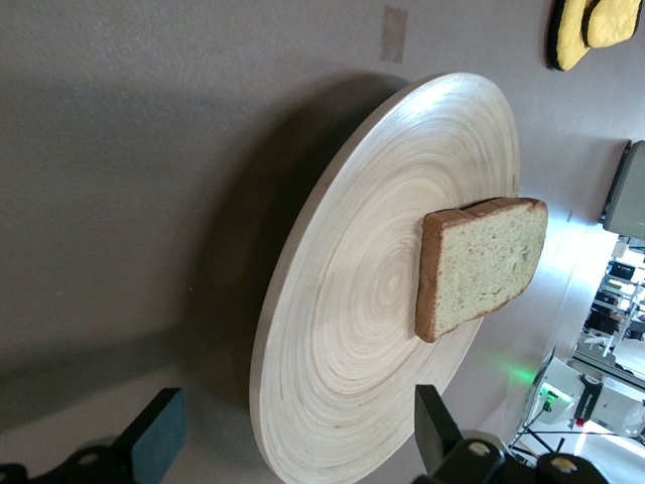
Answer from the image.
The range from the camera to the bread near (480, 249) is 12.9 inches.
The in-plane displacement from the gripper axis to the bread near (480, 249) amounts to 5.5 inches to the right and 1.8 inches up.
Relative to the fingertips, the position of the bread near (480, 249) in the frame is higher.
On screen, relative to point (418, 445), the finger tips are higher.
